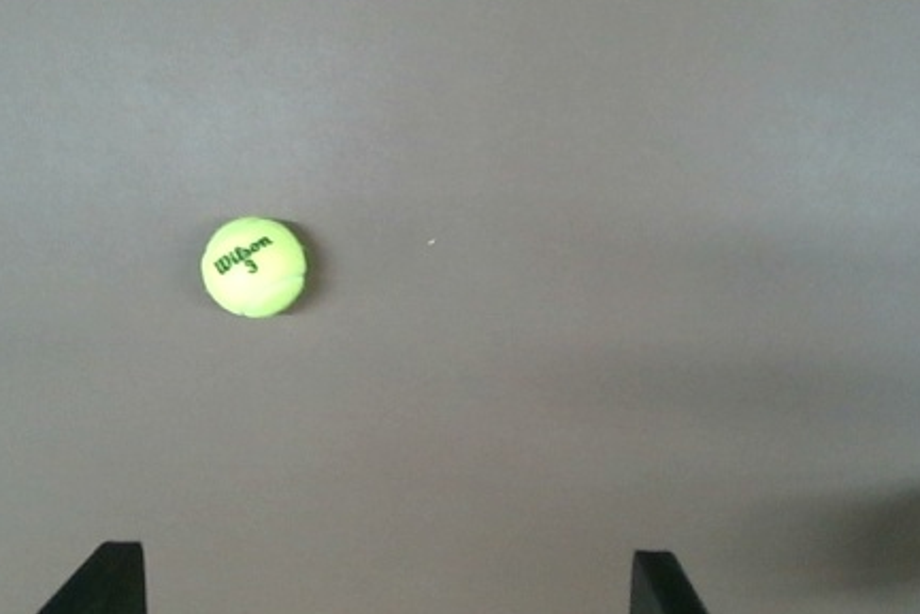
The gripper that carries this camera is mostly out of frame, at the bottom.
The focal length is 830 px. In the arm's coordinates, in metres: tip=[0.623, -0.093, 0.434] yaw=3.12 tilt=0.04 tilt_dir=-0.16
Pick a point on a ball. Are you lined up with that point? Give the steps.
Ball: at (252, 259)
Where the gripper would land: (451, 319)
Offset right in the picture ≈ -0.128 m
Offset up in the picture ≈ 0.049 m
Picture right, in the arm's axes = (cos(yaw), sin(yaw)) = (cos(3.12), sin(3.12)) = (-1.000, 0.022)
Picture up, in the arm's axes = (-sin(yaw), cos(yaw)) = (-0.022, -1.000)
Move = offset right × picture right + offset up × picture up = -0.128 × (-1.000, 0.022) + 0.049 × (-0.022, -1.000) = (0.127, -0.052) m
New position = tip + move = (0.623, -0.093) + (0.127, -0.052) = (0.750, -0.145) m
Distance to move = √(0.127² + (-0.052)²) = 0.137 m
Lined up (within 0.02 m)? 0.137 ≥ 0.02, so no
